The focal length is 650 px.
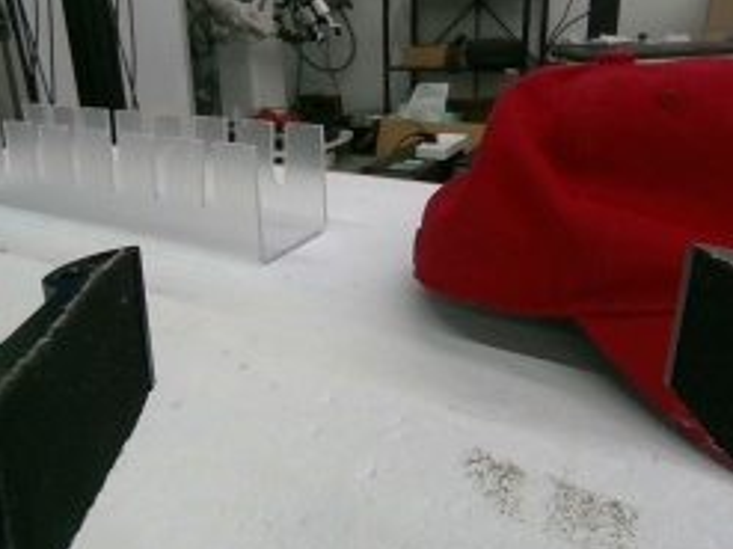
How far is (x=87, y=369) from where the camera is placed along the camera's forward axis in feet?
0.264

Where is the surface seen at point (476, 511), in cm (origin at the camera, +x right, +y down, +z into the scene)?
(3.1, 6.7, 18.5)

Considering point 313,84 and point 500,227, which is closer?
point 500,227

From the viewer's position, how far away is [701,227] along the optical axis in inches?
9.17

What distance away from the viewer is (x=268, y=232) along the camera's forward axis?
0.382 m

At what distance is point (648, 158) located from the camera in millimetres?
246

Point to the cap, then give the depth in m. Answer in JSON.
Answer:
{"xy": [666, 188], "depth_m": 0.243}

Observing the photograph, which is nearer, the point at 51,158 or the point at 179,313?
the point at 179,313

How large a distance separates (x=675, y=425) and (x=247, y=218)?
22.3 centimetres

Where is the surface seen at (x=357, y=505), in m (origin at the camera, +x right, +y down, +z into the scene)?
(-0.003, 0.066, 0.188)

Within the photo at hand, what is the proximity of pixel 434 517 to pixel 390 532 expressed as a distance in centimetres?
1.4

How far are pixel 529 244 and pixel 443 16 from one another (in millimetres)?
3485

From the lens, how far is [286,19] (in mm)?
3142

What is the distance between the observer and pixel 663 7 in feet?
9.007

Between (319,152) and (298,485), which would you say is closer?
(298,485)

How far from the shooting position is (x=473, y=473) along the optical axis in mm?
199

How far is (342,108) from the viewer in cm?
367.3

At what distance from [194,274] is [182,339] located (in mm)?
70
